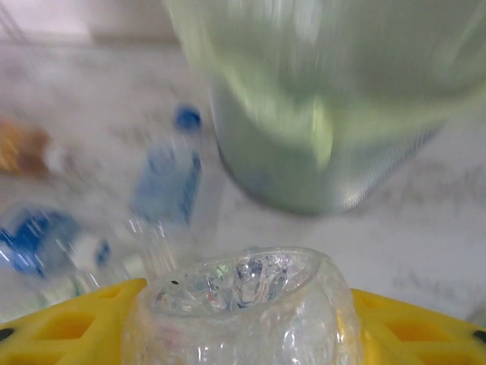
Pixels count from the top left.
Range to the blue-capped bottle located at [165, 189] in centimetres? Estimated at 29.7 centimeters.
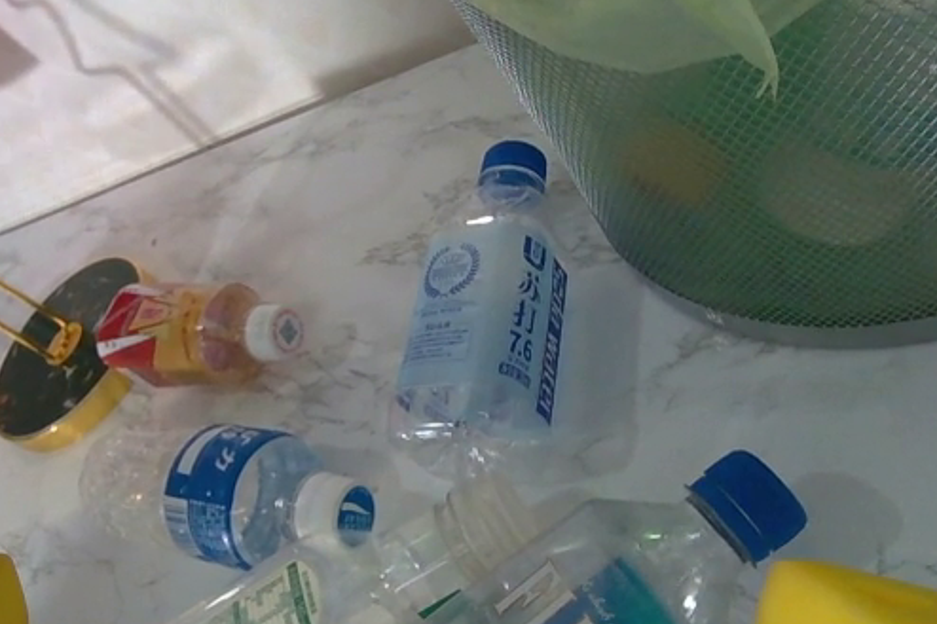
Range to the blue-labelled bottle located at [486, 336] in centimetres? Estimated at 29.1 centimeters.
